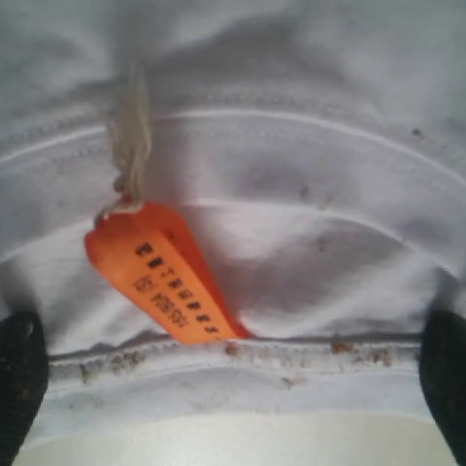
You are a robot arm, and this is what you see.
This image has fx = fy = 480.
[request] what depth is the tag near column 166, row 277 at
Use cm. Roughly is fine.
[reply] 9 cm
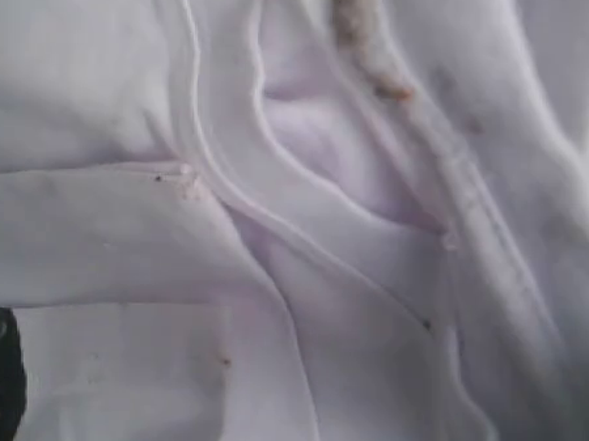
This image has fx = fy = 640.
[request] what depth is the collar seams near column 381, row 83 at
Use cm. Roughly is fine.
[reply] 11 cm
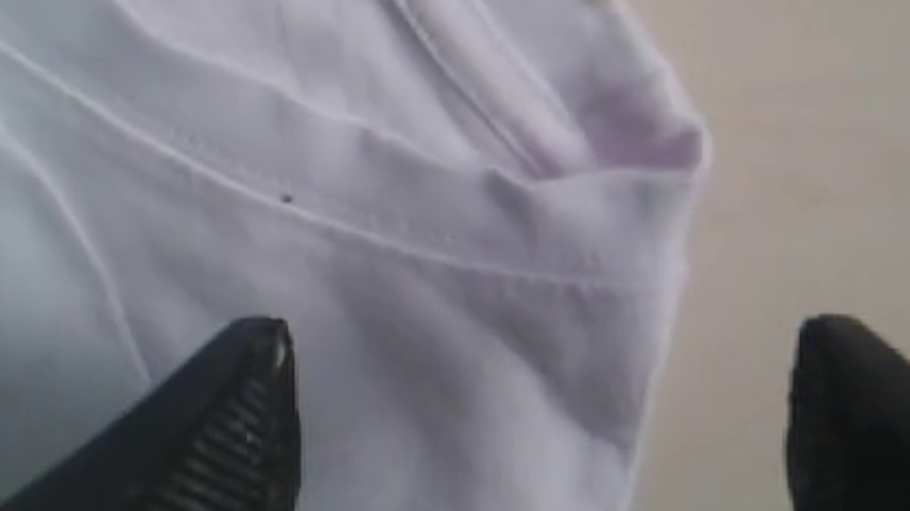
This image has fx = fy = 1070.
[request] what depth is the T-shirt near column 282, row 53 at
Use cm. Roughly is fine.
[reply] 15 cm
